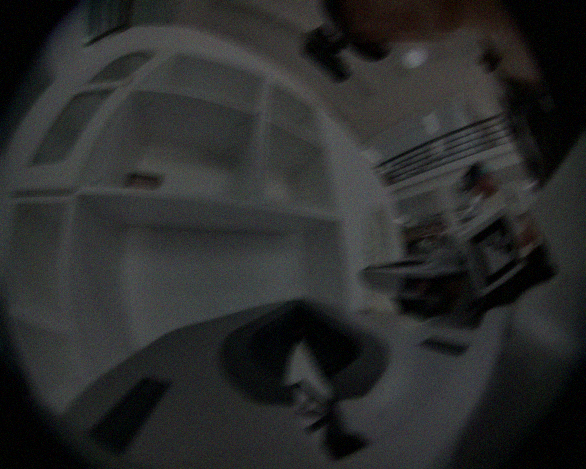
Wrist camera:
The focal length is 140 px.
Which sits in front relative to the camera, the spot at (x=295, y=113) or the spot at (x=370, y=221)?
the spot at (x=295, y=113)

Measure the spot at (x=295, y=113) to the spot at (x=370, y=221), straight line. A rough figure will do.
0.98 m

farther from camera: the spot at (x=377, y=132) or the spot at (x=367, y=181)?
the spot at (x=377, y=132)

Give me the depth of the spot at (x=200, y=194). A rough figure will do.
0.23 m

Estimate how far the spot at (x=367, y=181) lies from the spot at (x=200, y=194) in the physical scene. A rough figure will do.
1.54 m

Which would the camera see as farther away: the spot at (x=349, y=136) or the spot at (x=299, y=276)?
the spot at (x=349, y=136)

